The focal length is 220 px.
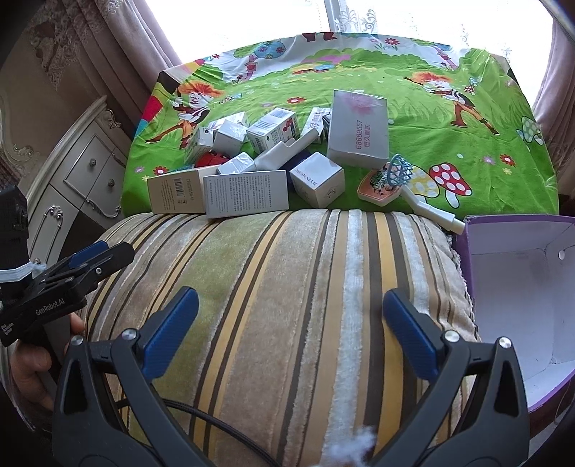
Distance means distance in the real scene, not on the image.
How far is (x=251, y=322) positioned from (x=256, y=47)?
77.1 cm

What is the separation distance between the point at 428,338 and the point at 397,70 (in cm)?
57.8

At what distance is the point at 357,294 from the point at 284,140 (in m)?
0.255

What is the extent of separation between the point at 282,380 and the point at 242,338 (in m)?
0.030

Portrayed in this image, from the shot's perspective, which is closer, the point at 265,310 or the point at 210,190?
the point at 265,310

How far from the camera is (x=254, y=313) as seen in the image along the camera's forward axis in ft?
0.354

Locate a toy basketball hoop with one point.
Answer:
(386,179)

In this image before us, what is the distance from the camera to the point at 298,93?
0.401 meters

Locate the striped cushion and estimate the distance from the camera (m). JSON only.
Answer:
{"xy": [287, 269], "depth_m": 0.130}

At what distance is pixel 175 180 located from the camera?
0.767 feet

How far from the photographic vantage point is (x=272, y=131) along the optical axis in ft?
0.914

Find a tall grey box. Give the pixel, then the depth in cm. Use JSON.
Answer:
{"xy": [359, 125], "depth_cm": 21.4}

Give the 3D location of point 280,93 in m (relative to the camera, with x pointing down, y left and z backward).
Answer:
(-0.278, 0.024, -0.418)

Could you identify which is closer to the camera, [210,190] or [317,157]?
[210,190]

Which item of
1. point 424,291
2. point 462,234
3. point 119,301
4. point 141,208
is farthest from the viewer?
point 141,208

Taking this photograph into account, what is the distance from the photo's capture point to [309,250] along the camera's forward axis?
0.143 metres

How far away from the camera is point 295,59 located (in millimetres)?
533

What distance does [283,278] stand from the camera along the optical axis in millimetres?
125

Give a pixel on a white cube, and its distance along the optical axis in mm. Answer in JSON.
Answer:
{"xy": [318, 179], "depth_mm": 213}

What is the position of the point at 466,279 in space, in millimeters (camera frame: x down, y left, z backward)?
(54, -169, -159)

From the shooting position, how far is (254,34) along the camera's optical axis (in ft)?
1.869
